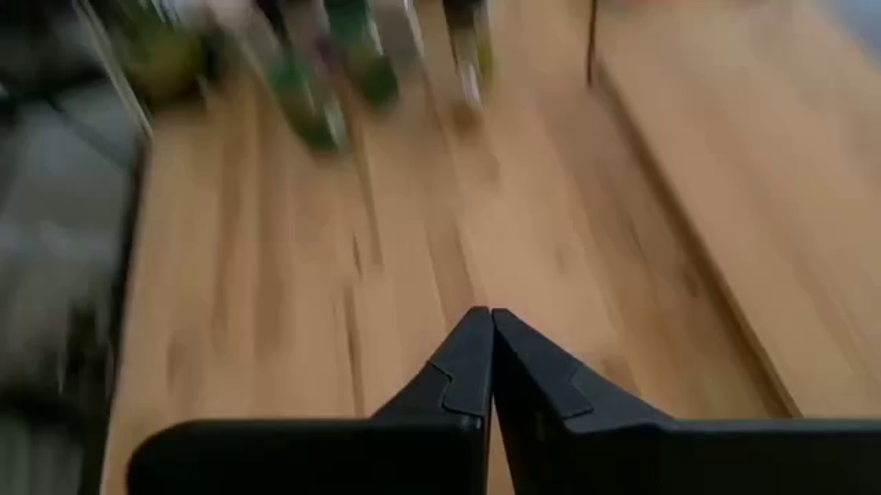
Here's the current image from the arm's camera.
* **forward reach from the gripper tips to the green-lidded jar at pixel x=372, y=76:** 40.6 centimetres
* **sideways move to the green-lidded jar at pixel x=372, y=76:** 9.2 centimetres to the left
